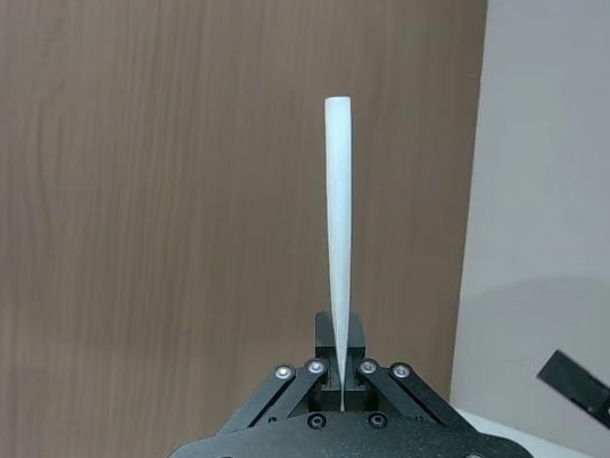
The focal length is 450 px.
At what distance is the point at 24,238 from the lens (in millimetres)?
314

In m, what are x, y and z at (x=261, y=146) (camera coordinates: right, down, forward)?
(-0.044, -0.083, 0.453)

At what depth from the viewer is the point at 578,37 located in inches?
25.84

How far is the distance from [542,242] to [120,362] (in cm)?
65.3

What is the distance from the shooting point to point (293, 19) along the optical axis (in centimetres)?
46.5

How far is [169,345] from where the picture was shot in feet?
1.325

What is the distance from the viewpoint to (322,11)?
0.495m

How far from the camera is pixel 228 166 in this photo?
42.7 cm

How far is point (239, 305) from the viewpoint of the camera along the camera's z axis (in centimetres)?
45.5

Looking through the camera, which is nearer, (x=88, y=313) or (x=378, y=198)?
(x=88, y=313)

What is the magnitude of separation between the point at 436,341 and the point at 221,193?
0.534 metres

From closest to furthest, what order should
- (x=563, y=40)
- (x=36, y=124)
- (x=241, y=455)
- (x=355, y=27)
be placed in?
(x=241, y=455), (x=36, y=124), (x=355, y=27), (x=563, y=40)

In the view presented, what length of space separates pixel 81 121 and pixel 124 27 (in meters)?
0.080

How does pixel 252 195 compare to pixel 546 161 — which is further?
pixel 546 161

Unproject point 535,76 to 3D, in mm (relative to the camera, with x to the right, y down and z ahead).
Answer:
(374, -247, 709)

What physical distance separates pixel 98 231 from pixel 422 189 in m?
0.492

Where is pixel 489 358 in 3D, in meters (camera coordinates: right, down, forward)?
(0.335, 0.234, 0.795)

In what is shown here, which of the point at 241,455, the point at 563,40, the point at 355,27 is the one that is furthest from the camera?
the point at 563,40

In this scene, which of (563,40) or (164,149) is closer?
(164,149)

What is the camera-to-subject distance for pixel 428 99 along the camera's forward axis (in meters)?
0.676

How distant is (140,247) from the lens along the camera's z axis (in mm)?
374

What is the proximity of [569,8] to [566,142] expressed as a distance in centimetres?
20.7

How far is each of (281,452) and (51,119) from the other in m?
0.294
